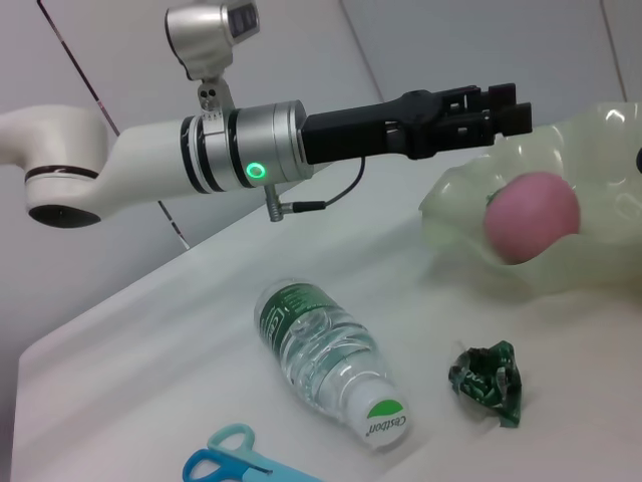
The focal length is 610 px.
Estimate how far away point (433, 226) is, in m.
0.461
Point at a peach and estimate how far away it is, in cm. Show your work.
Pixel: (532, 215)
Endpoints: (488, 238), (572, 190)
Span in the image = √((572 − 488)² + (238 − 190)²) = 97 px
True span ≈ 6.6 cm
Distance = focal length × true span / span in the image = 610 × 6.6 / 97 = 41.5 cm
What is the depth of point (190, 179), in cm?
42.4
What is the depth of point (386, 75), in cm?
85.2
